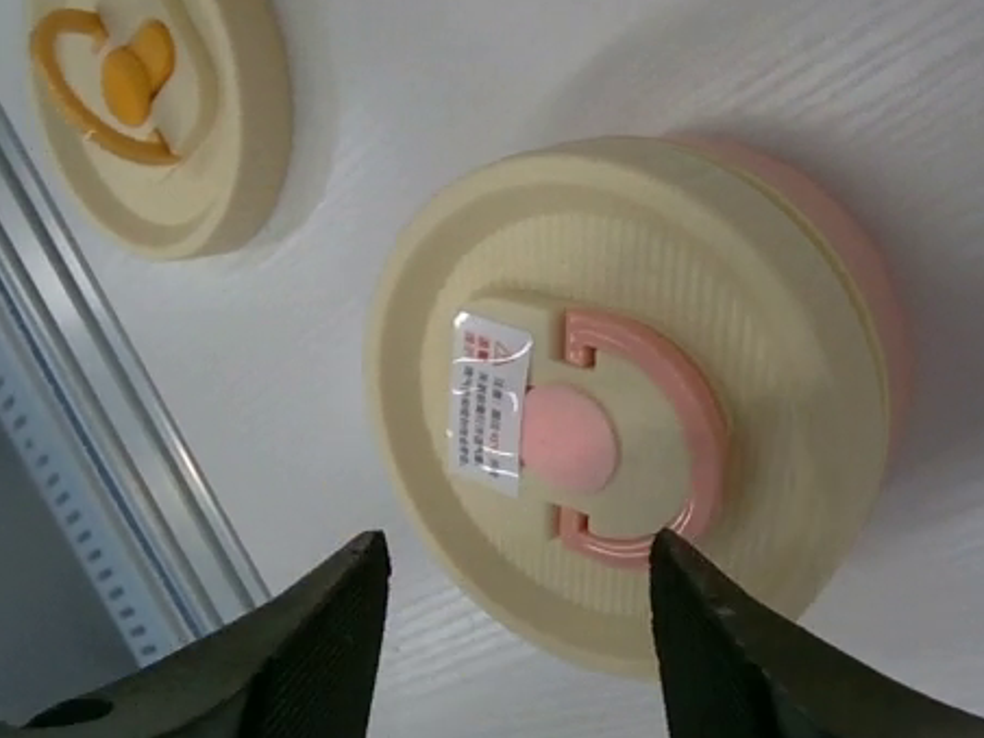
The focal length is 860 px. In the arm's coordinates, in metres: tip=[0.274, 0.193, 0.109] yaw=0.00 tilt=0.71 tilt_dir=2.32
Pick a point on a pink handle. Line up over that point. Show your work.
Pink handle: at (591, 331)
Spot straight below the gripper: (598, 482)
Offset right in the picture ≈ -0.003 m
Offset up in the picture ≈ 0.032 m
Picture right, in the arm's axes = (cos(yaw), sin(yaw)) = (cos(0.00), sin(0.00)) = (1.000, 0.000)
Picture up, in the arm's axes = (-sin(yaw), cos(yaw)) = (0.000, 1.000)
Move = offset right × picture right + offset up × picture up = -0.003 × (1.000, 0.000) + 0.032 × (0.000, 1.000) = (-0.003, 0.032) m
New position = tip + move = (0.274, 0.193) + (-0.003, 0.032) = (0.271, 0.225) m
Length of the move = √((-0.003)² + 0.032²) = 0.032 m
Already lined up (within 0.02 m)? 0.032 ≥ 0.02, so no
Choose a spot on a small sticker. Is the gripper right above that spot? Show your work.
Small sticker: at (488, 375)
Spot straight below the gripper: (598, 482)
Offset right in the picture ≈ -0.027 m
Offset up in the picture ≈ 0.018 m
Picture right, in the arm's axes = (cos(yaw), sin(yaw)) = (cos(0.00), sin(0.00)) = (1.000, 0.000)
Picture up, in the arm's axes = (-sin(yaw), cos(yaw)) = (0.000, 1.000)
Move = offset right × picture right + offset up × picture up = -0.027 × (1.000, 0.000) + 0.018 × (0.000, 1.000) = (-0.027, 0.018) m
New position = tip + move = (0.274, 0.193) + (-0.027, 0.018) = (0.247, 0.211) m
Length of the move = √((-0.027)² + 0.018²) = 0.032 m
Lined up (within 0.02 m)? 0.032 ≥ 0.02, so no
